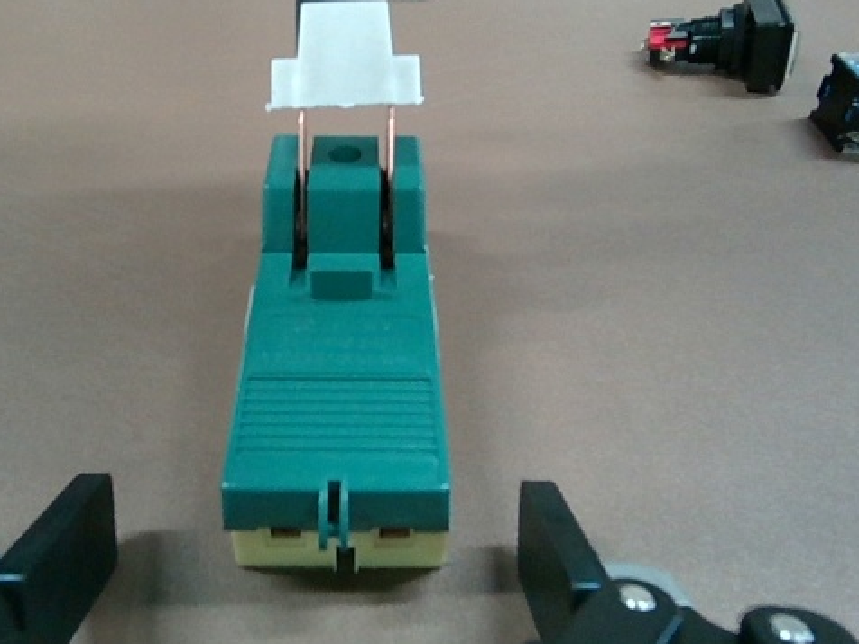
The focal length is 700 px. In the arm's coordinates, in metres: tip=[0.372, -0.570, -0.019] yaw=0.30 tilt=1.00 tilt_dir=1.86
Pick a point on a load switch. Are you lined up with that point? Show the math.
Load switch: pixel (338, 394)
Where the gripper would land if lowered straight down: (315, 521)
Gap right in the image ≈ 0.007 m
Gap up in the image ≈ 0.004 m
Image right, in the arm's axes = (cos(yaw), sin(yaw)) = (cos(0.30), sin(0.30)) = (0.955, 0.296)
Image up, in the arm's axes = (-sin(yaw), cos(yaw)) = (-0.296, 0.955)
Move = gap right × image right + gap up × image up = 0.007 × (0.955, 0.296) + 0.004 × (-0.296, 0.955) = (0.006, 0.006) m
New position = tip + move = (0.372, -0.570) + (0.006, 0.006) = (0.378, -0.564) m
Distance to move = √(0.006² + 0.006²) = 0.008 m
Lined up (within 0.02 m)? 0.008 < 0.02, so yes
